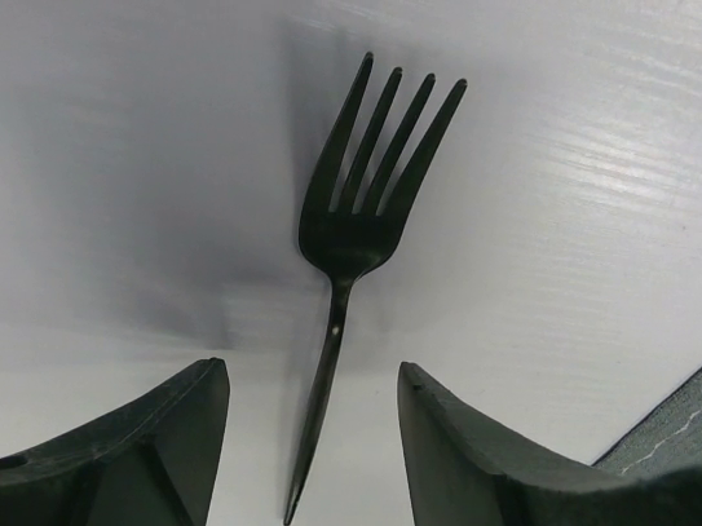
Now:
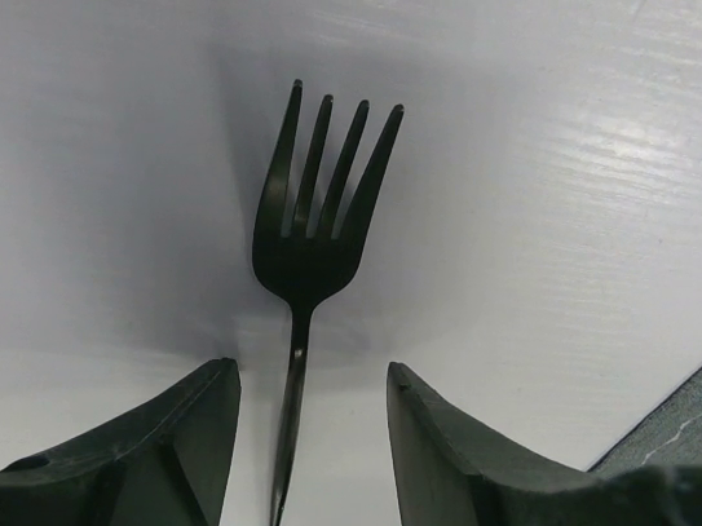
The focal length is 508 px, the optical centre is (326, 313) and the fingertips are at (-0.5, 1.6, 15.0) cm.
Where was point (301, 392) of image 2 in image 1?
[333, 371]
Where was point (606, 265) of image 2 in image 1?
[613, 260]
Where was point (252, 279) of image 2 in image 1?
[296, 253]
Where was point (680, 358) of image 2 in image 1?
[694, 347]
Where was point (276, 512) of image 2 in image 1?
[293, 498]
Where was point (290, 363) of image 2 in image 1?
[325, 340]
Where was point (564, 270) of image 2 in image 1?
[572, 262]
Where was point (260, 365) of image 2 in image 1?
[293, 343]
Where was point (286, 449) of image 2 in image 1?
[311, 432]
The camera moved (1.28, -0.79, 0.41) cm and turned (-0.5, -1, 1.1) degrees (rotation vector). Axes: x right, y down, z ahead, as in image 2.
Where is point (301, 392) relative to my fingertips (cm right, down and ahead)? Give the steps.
Match in image 1: (333, 371)
Lens distortion: small
Without the rotation = (333, 371) rotated by (0.5, 1, -1.1) degrees = (343, 366)
Shift in x = 343 - 301 = 42 px
Pixels from centre = 343 - 326 = 17 px
Depth = (focal length * move right - pixels from centre * move ahead) / shift = (508 * 1.28 - 17 * 0.41) / 42 = (650.24 - 6.97) / 42 = 643.27 / 42 = 15.3 cm
Right of the camera = (x - centre x) * depth / focal length = (301 - 326) * 15.3 / 508 = -0.8 cm
Down from the camera = (y - centre y) * depth / focal length = (392 - 313) * 15.3 / 508 = 2.4 cm
Offset = (right, down, depth) - fingertips = (-0.8, 2.4, 15.3) - (-0.5, 1.6, 15.0) = (-0.3, 0.8, 0.3) cm
Would closing now pinch that exact spot? yes
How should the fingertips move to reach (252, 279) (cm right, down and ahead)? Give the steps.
Match in image 1: (296, 253)
Lens distortion: small
Without the rotation = (296, 253) rotated by (0.5, 1, -1.1) degrees = (304, 249)
Shift in x = 304 - 252 = 52 px
Pixels from centre = 304 - 326 = -22 px
Depth = (focal length * move right - pixels from centre * move ahead) / shift = (508 * 1.28 - (-22) * 0.41) / 52 = (650.24 - (-9.02)) / 52 = 659.26 / 52 = 12.7 cm
Right of the camera = (x - centre x) * depth / focal length = (252 - 326) * 12.7 / 508 = -1.8 cm
Down from the camera = (y - centre y) * depth / focal length = (279 - 313) * 12.7 / 508 = -0.8 cm
Offset = (right, down, depth) - fingertips = (-1.8, -0.8, 12.7) - (-0.5, 1.6, 15.0) = (-1.3, -2.4, -2.3) cm
Would closing now pinch that exact spot? no
